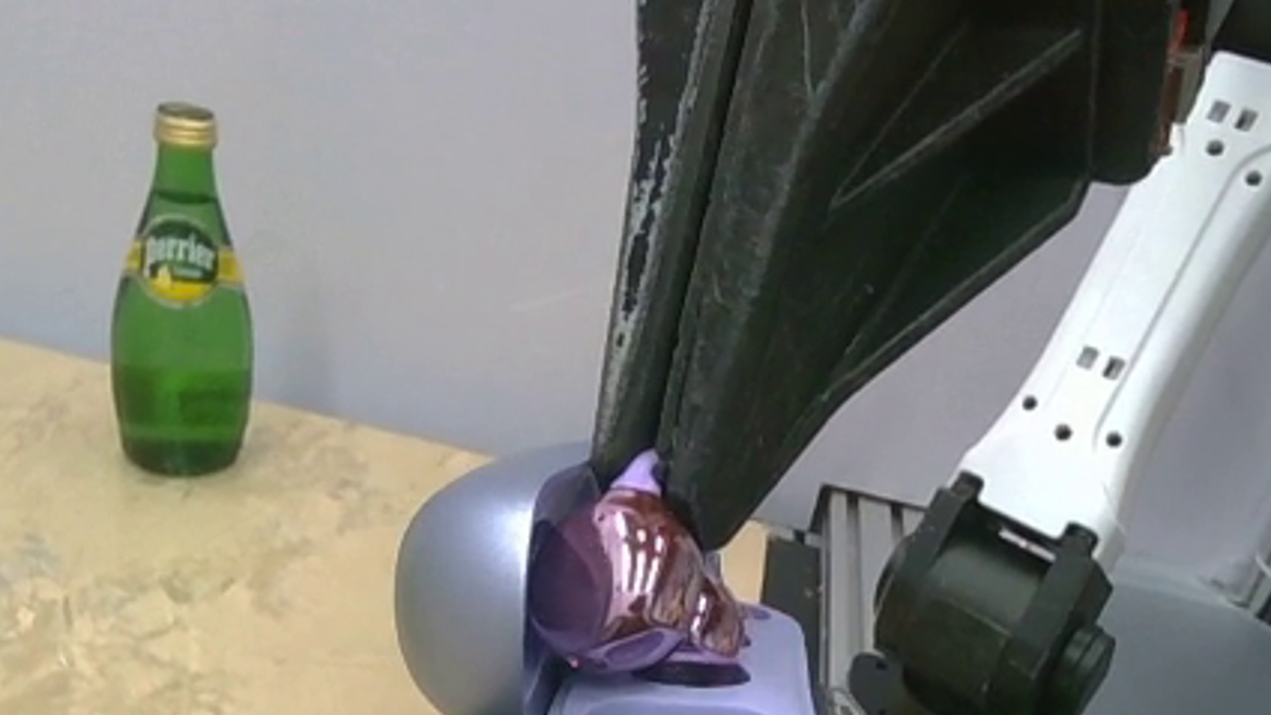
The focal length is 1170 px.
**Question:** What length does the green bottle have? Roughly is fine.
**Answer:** 188mm or so.

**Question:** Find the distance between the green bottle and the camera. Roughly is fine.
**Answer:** 580mm from the camera.

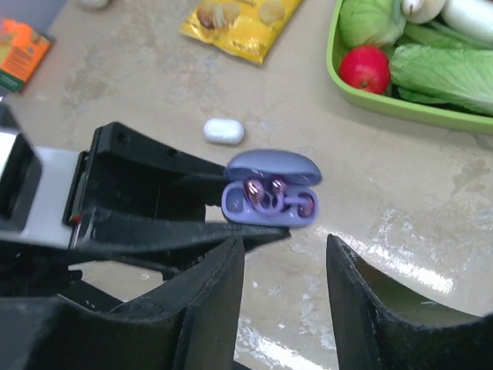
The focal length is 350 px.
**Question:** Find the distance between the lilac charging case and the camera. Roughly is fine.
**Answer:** 207mm from the camera.

